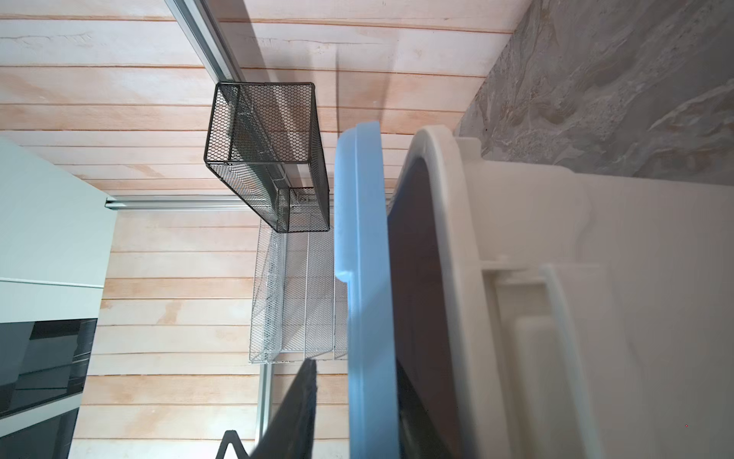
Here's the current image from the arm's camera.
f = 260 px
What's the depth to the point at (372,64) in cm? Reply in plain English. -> About 36.7 centimetres from the camera.
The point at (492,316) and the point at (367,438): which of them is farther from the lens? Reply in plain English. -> That's the point at (492,316).
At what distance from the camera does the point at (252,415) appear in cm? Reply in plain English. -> Somewhere near 66.2 centimetres.
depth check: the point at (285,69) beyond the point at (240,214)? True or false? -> False
